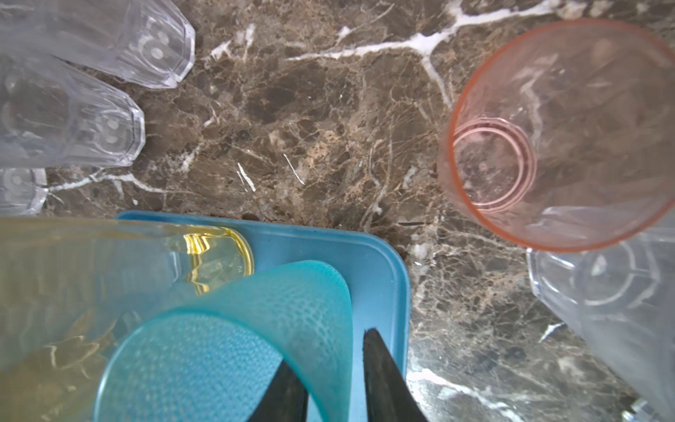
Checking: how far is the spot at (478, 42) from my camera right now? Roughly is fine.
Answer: 6 inches.
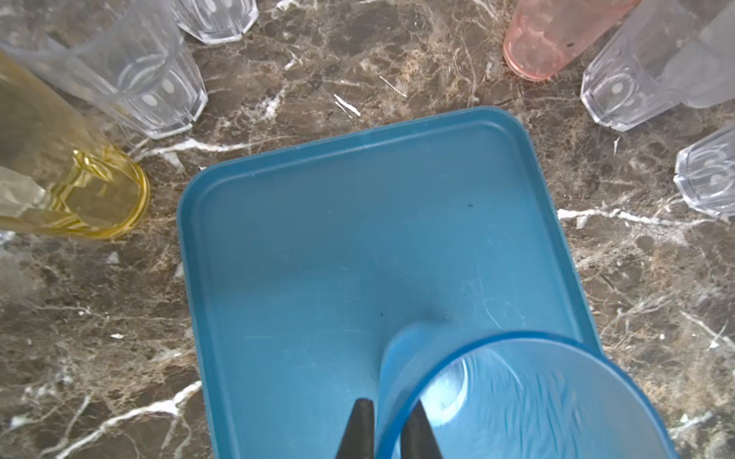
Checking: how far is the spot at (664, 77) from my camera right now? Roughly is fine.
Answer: 8 inches.
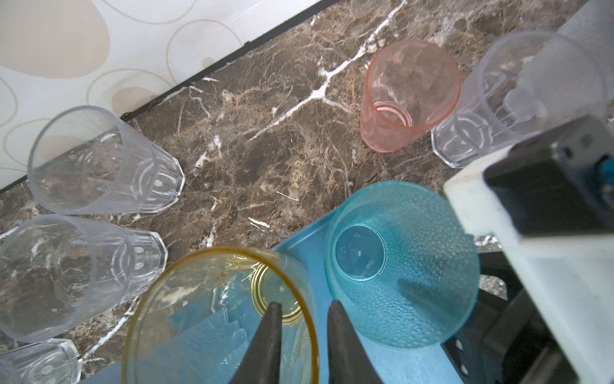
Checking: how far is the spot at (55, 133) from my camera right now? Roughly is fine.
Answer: 7 inches.
